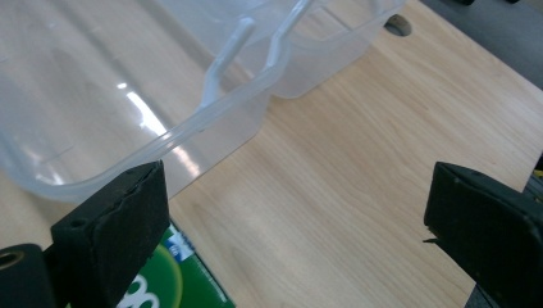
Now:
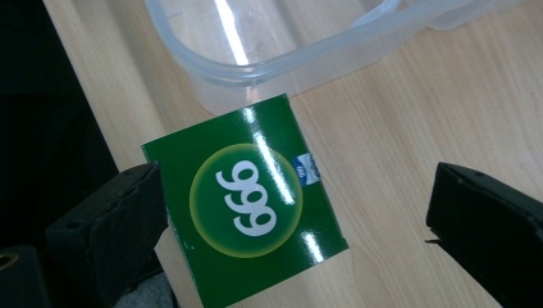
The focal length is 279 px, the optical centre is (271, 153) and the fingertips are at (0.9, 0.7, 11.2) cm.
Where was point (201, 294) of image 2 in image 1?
out of view
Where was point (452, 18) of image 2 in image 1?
[301, 86]
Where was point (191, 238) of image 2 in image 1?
out of view
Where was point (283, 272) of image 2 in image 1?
out of view
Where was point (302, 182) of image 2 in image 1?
[177, 259]
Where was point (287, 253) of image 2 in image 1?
out of view
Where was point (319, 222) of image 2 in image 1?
[200, 293]
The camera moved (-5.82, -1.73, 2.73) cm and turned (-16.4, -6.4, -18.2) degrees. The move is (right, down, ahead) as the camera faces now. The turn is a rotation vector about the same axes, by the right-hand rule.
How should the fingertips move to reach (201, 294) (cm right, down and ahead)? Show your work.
In image 1: out of view, so can't triangulate
Depth ≈ 12.9 cm
Right of the camera = (x - centre x) * depth / focal length = (201 - 271) * 12.9 / 279 = -3.2 cm
Down from the camera = (y - centre y) * depth / focal length = (294 - 153) * 12.9 / 279 = 6.5 cm
From the fingertips = (right, down, depth) - fingertips = (-3.2, 6.5, 12.9) - (0.9, 0.7, 11.2) = (-4.1, 5.8, 1.7) cm
Between the fingers? no
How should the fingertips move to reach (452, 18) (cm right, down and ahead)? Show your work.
In image 1: (301, 86)
Lens distortion: small
Without the rotation = (301, 86) rotated by (16.4, 6.4, 18.2) degrees = (374, 12)
Disparity in x = 374 - 452 = -78 px
Pixels from centre = 374 - 271 = 103 px
Depth = (focal length * move right - pixels from centre * move ahead) / disparity = (279 * (-5.82) - 103 * 2.73) / (-78) = (-1623.78 - 281.19) / (-78) = -1904.97 / (-78) = 24.4 cm
Right of the camera ≈ 16.1 cm
Down from the camera ≈ -11.9 cm
From the fingertips = (right, down, depth) - fingertips = (16.1, -11.9, 24.4) - (0.9, 0.7, 11.2) = (15.2, -12.6, 13.2) cm
Between the fingers? no
